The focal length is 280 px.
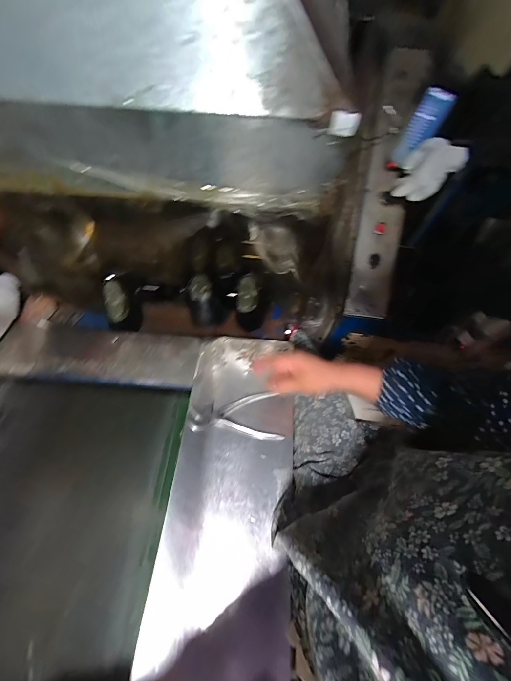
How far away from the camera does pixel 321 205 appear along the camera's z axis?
0.49 m

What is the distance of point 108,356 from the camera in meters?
0.66

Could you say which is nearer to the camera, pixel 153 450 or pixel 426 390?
pixel 426 390

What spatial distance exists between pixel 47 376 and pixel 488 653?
76.6 cm

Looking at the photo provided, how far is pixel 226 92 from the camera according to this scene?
362mm

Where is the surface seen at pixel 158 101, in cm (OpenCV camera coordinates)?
(-13.0, -32.0, 37.4)

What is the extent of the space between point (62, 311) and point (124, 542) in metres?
0.59

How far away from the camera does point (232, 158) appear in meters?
0.43

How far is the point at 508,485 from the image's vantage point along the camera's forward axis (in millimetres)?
229

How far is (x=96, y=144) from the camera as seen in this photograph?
0.43m

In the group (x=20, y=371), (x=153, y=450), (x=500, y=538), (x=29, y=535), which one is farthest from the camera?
(x=153, y=450)

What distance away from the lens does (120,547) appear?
0.59m

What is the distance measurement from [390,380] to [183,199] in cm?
45.3

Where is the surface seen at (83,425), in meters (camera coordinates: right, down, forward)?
(-0.440, 0.218, 0.714)

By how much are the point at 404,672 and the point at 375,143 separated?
1.03 metres

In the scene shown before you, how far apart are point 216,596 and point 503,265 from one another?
105.0cm

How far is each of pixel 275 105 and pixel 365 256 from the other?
601 millimetres

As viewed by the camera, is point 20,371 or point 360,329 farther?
point 360,329

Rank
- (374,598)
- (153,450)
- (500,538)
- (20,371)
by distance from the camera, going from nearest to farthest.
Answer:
(500,538)
(374,598)
(20,371)
(153,450)

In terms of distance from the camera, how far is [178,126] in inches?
15.64

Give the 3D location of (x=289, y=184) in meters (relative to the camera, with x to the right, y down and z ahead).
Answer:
(0.057, -0.257, 0.462)

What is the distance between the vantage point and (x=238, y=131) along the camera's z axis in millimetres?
389

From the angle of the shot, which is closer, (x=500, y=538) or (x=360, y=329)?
(x=500, y=538)
